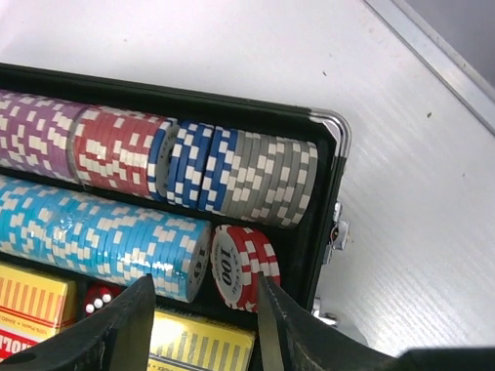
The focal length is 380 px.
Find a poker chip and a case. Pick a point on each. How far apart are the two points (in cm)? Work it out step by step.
Poker chip: at (69, 229), depth ~ 17.7 cm
Case: at (304, 246), depth ~ 16.2 cm
Difference in the image plane ~ 10.5 cm
Depth difference = 17.7 - 16.2 = 1.5 cm
Distance = sqrt(difference in the image plane**2 + depth difference**2) = sqrt(10.5**2 + 1.5**2) = 10.6 cm
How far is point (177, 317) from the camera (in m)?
0.18
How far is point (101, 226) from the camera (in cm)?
17.5
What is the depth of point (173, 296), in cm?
17.6
